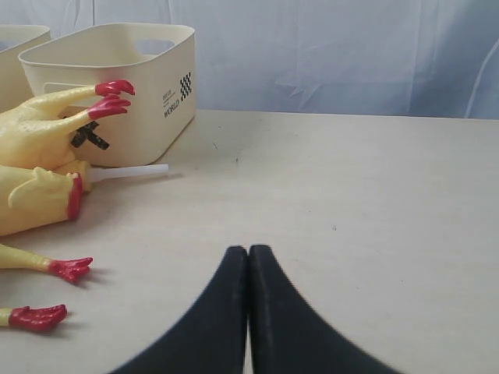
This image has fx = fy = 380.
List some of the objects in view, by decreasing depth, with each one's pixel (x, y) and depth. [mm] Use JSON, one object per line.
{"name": "beige plastic bin", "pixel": [163, 104], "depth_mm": 518}
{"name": "white plastic tube", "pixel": [95, 174], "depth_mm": 476}
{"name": "yellow rubber chicken", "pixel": [32, 133], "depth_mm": 412}
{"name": "yellow rubber chicken", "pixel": [37, 196], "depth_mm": 386}

